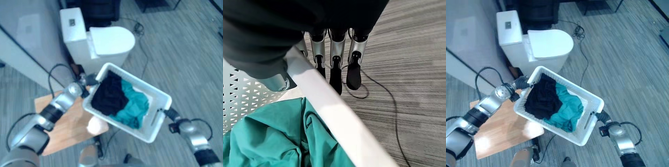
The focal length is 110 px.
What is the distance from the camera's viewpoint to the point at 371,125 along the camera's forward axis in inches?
28.65

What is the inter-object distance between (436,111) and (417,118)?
93mm

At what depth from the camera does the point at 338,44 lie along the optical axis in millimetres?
129

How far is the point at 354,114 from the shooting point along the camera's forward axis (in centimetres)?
7.4

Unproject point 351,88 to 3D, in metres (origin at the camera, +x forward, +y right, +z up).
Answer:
(0.122, 0.025, 0.001)

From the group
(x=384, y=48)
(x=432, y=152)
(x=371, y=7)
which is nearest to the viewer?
(x=371, y=7)

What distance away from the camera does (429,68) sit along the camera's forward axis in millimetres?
635

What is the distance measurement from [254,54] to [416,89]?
806 millimetres

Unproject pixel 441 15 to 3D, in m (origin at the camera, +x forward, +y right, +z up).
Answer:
(0.670, 0.713, 0.464)

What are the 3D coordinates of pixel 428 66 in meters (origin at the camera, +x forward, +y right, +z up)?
(0.641, 0.577, 0.130)

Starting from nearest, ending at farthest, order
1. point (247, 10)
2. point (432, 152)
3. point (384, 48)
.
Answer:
point (247, 10) → point (432, 152) → point (384, 48)

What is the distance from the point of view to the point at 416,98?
2.077 feet

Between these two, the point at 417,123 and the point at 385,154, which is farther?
the point at 417,123

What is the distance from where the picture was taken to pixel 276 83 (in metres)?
0.079

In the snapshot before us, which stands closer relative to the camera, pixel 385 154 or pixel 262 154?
pixel 385 154

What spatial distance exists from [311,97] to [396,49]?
0.887 m

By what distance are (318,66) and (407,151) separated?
71.6 cm

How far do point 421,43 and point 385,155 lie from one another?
900 mm

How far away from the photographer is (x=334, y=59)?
142 millimetres

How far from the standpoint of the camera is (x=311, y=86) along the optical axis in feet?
0.268

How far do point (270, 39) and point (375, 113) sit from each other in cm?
78.4

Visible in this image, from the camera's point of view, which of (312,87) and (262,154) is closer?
(312,87)

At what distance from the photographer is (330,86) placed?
8.2 cm
